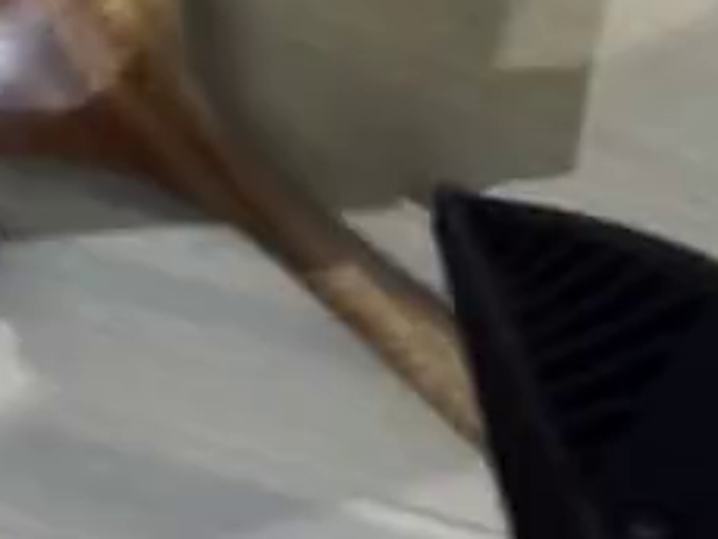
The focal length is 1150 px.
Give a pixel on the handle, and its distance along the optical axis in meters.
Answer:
[337,261], 0.210 meters

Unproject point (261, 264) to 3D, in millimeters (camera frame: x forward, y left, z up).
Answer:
(215, 18, 1)

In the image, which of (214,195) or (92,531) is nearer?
(214,195)

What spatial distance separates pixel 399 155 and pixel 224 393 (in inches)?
2.55

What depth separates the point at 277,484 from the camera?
0.257 meters

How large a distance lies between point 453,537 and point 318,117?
12.5 cm

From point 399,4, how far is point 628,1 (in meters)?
0.039

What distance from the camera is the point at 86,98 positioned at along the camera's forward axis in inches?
6.69

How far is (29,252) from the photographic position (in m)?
0.202

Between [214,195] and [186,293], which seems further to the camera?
[186,293]

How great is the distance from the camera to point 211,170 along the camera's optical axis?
189 millimetres

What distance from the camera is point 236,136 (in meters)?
0.194

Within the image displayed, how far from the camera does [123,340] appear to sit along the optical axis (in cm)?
22.0

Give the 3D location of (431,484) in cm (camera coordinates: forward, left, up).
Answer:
(26.6, -1.5, -4.7)

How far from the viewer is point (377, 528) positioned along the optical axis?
273 millimetres

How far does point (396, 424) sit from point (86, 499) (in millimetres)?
68

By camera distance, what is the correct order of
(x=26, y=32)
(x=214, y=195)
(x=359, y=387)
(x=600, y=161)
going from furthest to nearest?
1. (x=359, y=387)
2. (x=600, y=161)
3. (x=214, y=195)
4. (x=26, y=32)

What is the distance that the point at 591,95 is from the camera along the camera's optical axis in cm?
20.5
